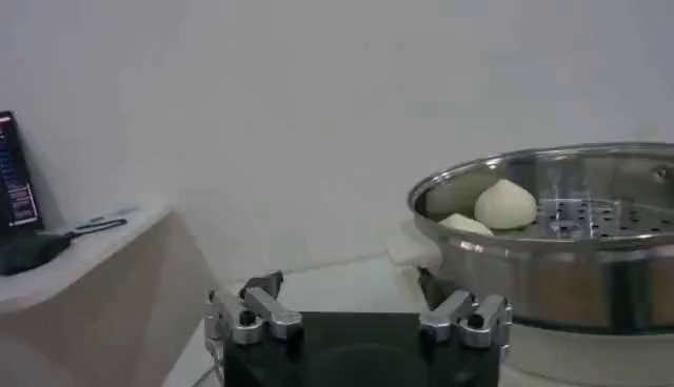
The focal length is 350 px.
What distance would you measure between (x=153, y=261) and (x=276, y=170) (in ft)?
1.23

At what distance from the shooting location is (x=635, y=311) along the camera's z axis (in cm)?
22.6

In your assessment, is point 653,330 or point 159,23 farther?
point 159,23

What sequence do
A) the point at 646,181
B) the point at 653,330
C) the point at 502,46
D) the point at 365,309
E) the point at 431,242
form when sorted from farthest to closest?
the point at 502,46 > the point at 365,309 > the point at 646,181 > the point at 431,242 > the point at 653,330

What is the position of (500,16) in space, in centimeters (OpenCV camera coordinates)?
(30.7, -32.8, 63.7)

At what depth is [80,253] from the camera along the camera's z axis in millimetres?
547

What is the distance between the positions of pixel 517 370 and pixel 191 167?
67.9cm

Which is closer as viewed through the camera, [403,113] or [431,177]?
[431,177]

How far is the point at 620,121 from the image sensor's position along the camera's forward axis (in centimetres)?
67.7

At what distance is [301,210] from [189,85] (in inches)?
13.53

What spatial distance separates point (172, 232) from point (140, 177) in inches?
5.54

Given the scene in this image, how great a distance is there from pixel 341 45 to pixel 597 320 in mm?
589

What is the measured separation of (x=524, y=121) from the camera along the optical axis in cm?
68.6

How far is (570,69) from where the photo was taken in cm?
65.6

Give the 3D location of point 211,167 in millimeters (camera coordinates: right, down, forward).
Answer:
(-265, -56, 742)

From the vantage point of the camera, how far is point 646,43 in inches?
25.19

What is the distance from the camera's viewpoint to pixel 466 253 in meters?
0.28

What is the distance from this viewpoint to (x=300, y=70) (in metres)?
0.68

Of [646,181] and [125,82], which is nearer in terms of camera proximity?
[646,181]

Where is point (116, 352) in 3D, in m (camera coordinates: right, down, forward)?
(-0.568, 0.414, 0.895)

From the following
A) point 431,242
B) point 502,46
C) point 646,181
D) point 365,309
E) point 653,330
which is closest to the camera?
point 653,330

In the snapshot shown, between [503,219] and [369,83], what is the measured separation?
0.38 meters

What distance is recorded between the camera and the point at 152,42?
26.64 inches
